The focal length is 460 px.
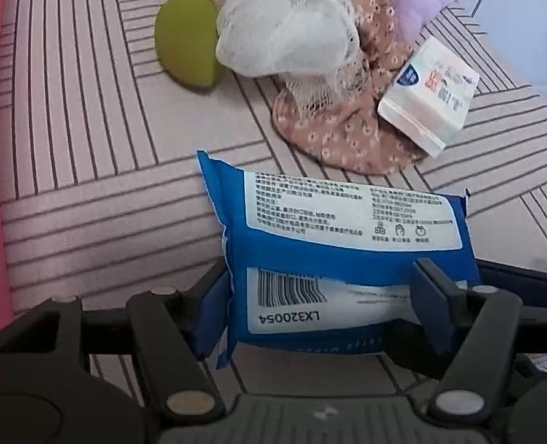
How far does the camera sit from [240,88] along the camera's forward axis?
241mm

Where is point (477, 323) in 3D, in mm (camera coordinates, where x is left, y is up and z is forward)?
(-42, -23, 89)

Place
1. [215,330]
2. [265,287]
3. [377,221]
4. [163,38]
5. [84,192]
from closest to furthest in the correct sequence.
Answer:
[215,330] → [265,287] → [377,221] → [84,192] → [163,38]

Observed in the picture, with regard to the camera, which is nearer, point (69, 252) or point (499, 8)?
point (69, 252)

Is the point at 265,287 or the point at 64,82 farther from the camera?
the point at 64,82

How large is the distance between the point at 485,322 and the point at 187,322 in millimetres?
67

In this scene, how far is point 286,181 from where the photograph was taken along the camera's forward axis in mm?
172

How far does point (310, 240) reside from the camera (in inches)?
6.35

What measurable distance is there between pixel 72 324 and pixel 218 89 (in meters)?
0.18

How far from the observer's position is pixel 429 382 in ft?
0.57

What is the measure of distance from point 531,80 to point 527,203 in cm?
87.2

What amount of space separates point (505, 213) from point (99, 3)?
280mm

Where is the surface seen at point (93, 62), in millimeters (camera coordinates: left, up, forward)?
(104, 86, 233)

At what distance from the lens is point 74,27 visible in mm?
246

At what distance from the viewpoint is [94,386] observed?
6.5cm

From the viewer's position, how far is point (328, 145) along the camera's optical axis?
0.712 feet

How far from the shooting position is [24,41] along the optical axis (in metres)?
0.23

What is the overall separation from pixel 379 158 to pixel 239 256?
103mm

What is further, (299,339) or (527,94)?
(527,94)

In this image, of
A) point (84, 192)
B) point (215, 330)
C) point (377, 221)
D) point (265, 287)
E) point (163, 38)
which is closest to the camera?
point (215, 330)

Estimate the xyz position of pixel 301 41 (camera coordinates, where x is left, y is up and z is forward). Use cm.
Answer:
(-1.2, 8.1, 19.4)

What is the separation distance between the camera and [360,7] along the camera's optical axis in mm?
228

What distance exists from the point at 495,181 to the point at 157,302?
206 mm
